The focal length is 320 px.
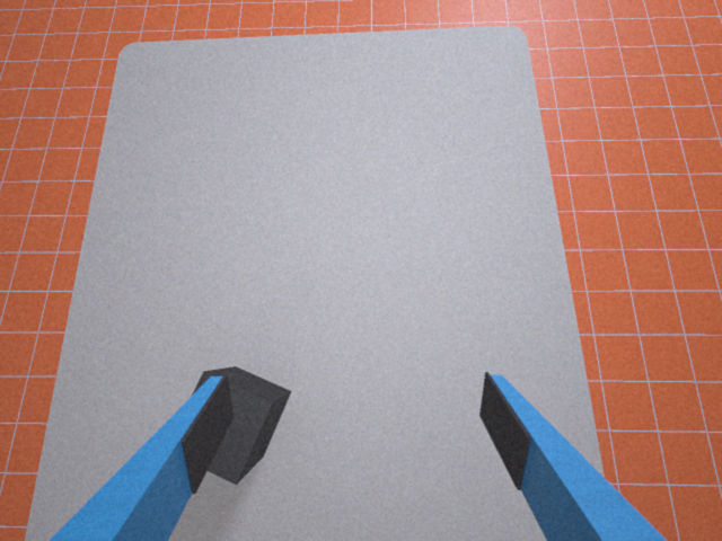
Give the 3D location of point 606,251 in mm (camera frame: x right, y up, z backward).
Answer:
(139, 11, -179)

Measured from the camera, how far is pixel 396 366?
0.167 metres

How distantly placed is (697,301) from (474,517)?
6.51 inches

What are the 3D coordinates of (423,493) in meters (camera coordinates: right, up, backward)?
(0.030, -0.108, -0.153)

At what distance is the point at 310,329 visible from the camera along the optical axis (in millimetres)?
173

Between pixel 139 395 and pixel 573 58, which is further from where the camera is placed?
pixel 573 58

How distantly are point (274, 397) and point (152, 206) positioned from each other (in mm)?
141

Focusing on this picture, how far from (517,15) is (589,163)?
0.120 m

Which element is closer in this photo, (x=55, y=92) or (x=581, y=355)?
(x=581, y=355)

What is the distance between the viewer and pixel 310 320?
174 millimetres

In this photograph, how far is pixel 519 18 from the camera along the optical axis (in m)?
0.219

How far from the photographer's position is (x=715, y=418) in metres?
0.158

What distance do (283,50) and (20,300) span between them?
225mm

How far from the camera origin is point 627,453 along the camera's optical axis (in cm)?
15.6

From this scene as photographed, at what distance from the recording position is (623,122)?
0.198 metres

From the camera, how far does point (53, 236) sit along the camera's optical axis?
0.192 metres

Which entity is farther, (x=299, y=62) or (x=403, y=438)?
(x=299, y=62)
